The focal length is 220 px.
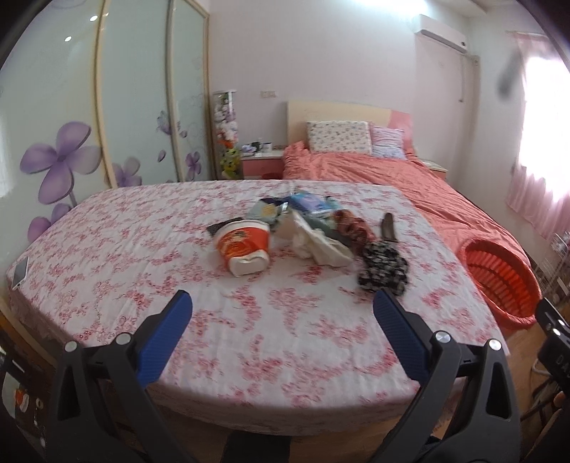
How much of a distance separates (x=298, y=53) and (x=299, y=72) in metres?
0.226

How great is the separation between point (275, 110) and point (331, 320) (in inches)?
92.89

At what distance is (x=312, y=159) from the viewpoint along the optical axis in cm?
182.3

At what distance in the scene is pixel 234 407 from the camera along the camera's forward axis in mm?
155

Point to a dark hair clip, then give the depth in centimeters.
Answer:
(388, 227), 38.9 centimeters

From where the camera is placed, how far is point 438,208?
3.540 feet

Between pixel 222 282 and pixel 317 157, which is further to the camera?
pixel 317 157

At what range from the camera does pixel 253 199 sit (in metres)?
0.520

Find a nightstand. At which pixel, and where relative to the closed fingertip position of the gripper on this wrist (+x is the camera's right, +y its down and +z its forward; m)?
(261,163), offset (-0.214, -0.711, 1.927)

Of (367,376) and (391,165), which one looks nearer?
(367,376)

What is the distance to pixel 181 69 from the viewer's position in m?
1.325

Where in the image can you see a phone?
(19, 272)

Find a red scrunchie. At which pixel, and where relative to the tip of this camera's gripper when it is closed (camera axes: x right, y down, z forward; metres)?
(352,227), offset (0.106, -0.042, 0.193)

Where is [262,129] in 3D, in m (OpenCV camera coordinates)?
(-0.231, -1.143, 2.222)

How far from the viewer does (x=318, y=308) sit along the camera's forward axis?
25.3 cm

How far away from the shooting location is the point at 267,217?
404mm

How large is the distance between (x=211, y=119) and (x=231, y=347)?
2.451 m

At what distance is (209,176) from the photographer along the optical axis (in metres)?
2.335

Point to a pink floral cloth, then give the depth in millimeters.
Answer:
[214, 320], 235 millimeters

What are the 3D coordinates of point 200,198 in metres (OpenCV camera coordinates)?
(-0.215, -0.088, 0.534)

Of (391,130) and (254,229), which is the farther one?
(391,130)

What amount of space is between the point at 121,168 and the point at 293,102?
1785mm

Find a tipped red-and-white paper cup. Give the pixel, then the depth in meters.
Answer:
(244, 246), 0.307 meters
